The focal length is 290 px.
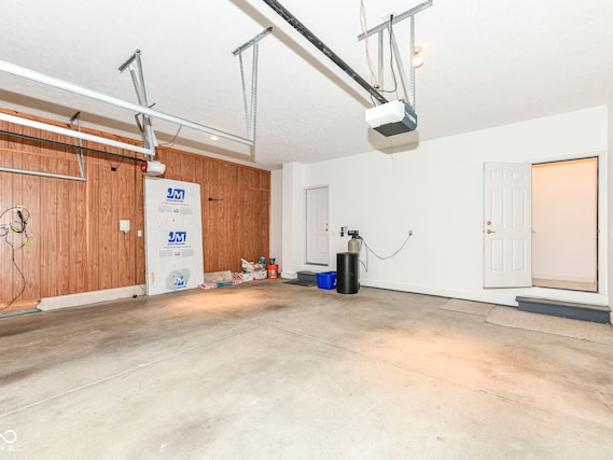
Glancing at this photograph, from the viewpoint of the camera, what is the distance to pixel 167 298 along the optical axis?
5.38 metres

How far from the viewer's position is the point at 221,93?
3.76 metres

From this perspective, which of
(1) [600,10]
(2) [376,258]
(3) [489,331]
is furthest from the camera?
(2) [376,258]

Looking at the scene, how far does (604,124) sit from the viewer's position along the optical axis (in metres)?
3.94

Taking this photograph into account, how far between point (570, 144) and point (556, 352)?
3.23 meters

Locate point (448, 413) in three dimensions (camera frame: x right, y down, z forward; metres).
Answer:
(0.97, 1.24, 1.91)

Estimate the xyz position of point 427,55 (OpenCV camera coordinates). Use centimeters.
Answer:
(124, -178, 288)

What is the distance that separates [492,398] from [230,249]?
6.30m

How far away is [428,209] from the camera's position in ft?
18.1

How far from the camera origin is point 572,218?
6.01 metres

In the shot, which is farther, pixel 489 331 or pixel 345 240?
pixel 345 240

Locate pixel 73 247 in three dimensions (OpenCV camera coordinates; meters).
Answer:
(-3.99, 0.29, 5.08)

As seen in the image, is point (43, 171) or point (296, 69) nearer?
point (296, 69)

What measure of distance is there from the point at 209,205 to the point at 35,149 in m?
3.08

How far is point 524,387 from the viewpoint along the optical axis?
2201 millimetres

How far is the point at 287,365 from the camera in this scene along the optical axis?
2.63m

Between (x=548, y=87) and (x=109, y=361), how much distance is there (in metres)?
5.78

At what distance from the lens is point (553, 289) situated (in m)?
4.36

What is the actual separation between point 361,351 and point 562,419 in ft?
5.11

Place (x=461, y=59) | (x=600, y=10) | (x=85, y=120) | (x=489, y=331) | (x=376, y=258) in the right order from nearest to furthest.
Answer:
(x=600, y=10)
(x=461, y=59)
(x=489, y=331)
(x=85, y=120)
(x=376, y=258)

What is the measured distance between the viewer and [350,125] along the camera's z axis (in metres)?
4.83

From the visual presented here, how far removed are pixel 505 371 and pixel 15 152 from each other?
698cm

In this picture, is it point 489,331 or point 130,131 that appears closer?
point 489,331
